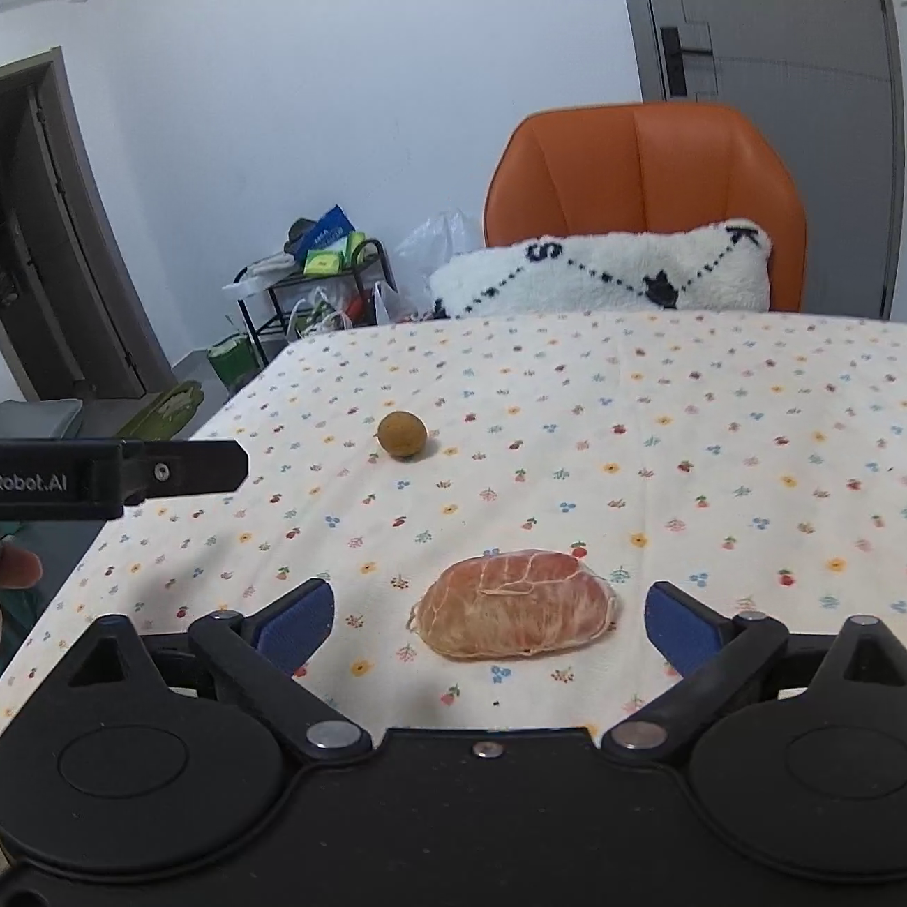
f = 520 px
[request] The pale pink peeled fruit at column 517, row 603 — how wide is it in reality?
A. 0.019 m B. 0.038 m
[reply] B. 0.038 m
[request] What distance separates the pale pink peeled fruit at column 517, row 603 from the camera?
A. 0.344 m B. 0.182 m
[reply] B. 0.182 m
